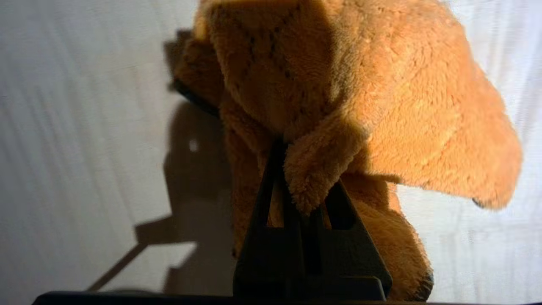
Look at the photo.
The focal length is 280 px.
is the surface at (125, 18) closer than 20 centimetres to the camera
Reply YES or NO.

YES

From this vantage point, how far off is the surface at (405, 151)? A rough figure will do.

roughly 12 centimetres

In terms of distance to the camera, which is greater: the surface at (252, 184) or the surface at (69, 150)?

the surface at (69, 150)

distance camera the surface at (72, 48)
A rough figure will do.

roughly 13 centimetres

